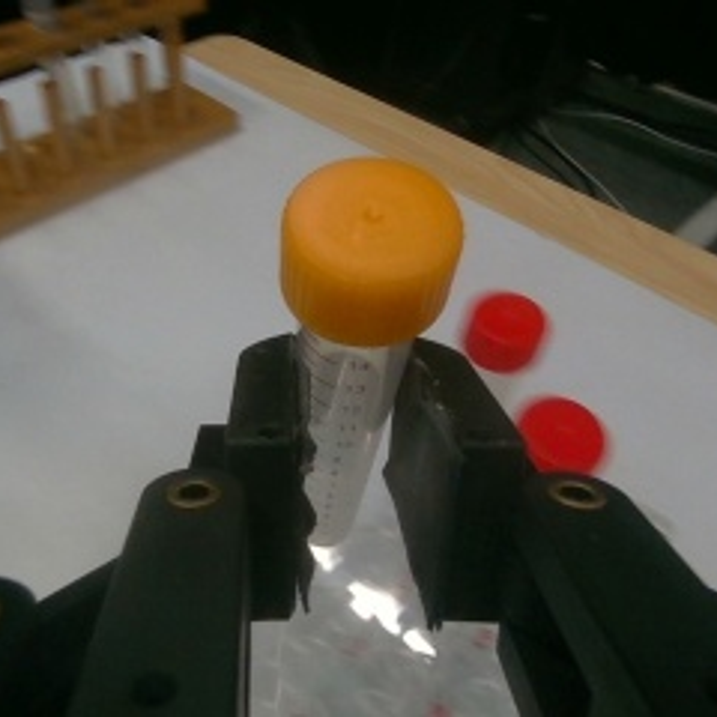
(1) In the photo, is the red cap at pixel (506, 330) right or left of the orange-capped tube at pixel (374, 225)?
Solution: right
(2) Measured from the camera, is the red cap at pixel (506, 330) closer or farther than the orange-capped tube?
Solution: farther
